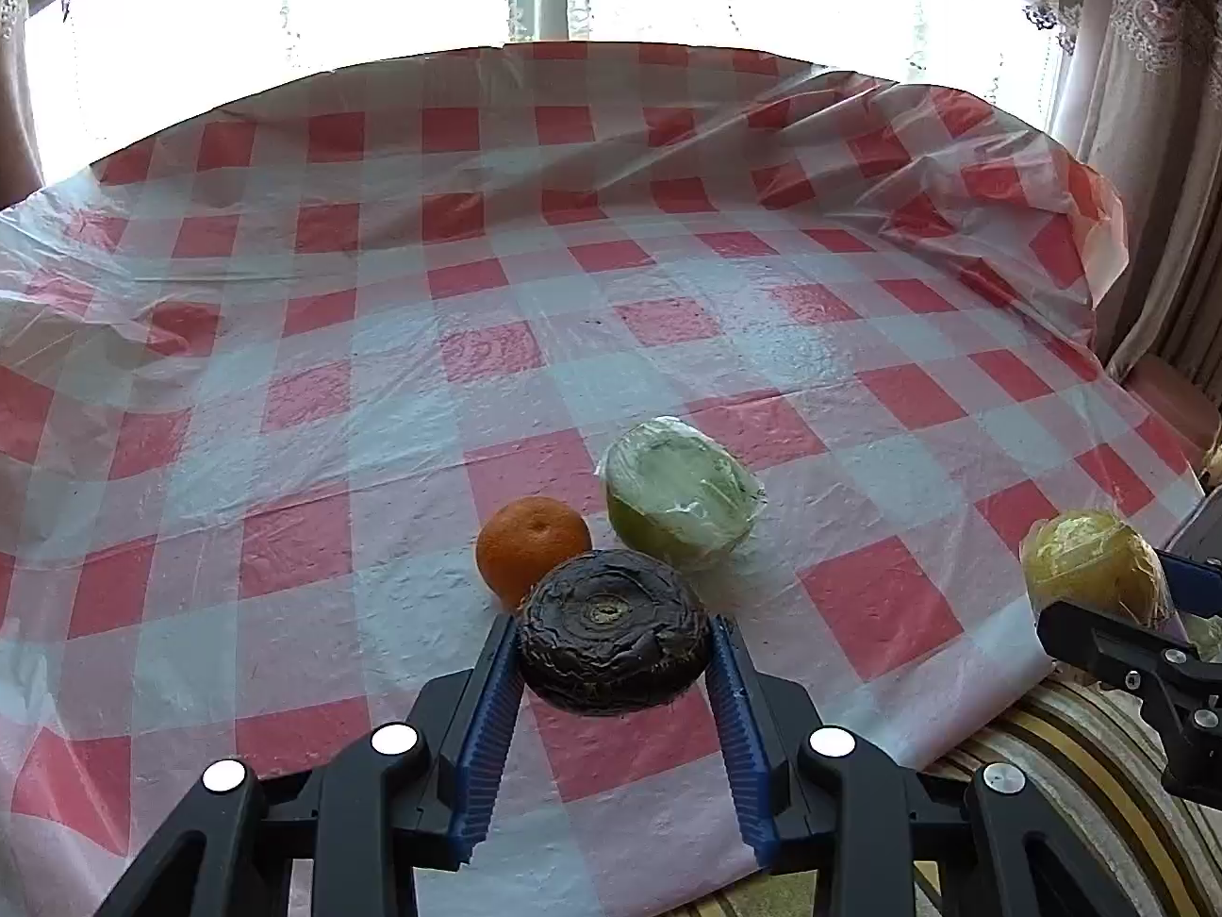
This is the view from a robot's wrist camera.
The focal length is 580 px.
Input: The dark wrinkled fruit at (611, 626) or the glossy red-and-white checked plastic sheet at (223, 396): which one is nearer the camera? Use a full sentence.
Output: Comparing the dark wrinkled fruit at (611, 626) with the glossy red-and-white checked plastic sheet at (223, 396), the nearer to the camera is the dark wrinkled fruit.
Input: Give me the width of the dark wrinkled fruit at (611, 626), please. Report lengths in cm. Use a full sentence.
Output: For the dark wrinkled fruit at (611, 626), the width is 3.7 centimetres.
